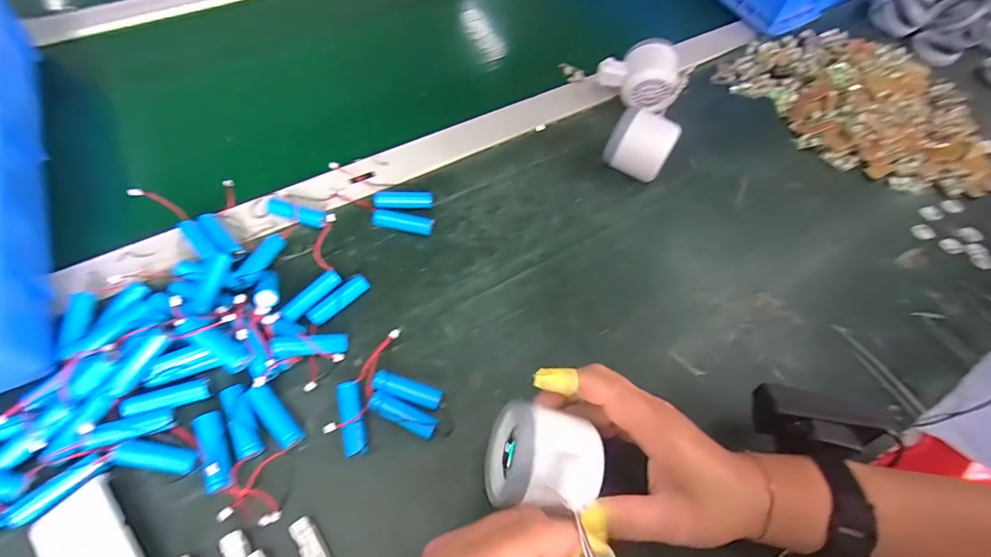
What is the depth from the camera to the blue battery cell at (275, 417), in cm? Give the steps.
Opposite edges: (252, 386), (296, 445)
True span across the view ≈ 5.1 cm
Apparent span = √((296 − 252)² + (445 − 386)²) = 74 px
Focal length ≈ 450 px
Depth = focal length × true span ÷ apparent span = 450 × 5.1 ÷ 74 = 31.0 cm
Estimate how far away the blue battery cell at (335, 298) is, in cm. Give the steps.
Opposite edges: (310, 322), (366, 278)
True span across the view ≈ 5.7 cm
Apparent span = √((366 − 310)² + (322 − 278)²) = 71 px
Depth = focal length × true span ÷ apparent span = 450 × 5.7 ÷ 71 = 36.1 cm
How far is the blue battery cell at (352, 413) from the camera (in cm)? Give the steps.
Opposite edges: (346, 381), (357, 454)
True span across the view ≈ 5.2 cm
Apparent span = √((357 − 346)² + (454 − 381)²) = 74 px
Depth = focal length × true span ÷ apparent span = 450 × 5.2 ÷ 74 = 31.6 cm
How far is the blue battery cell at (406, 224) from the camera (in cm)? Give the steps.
Opposite edges: (371, 215), (432, 227)
True span across the view ≈ 5.6 cm
Apparent span = √((432 − 371)² + (227 − 215)²) = 62 px
Depth = focal length × true span ÷ apparent span = 450 × 5.6 ÷ 62 = 40.6 cm
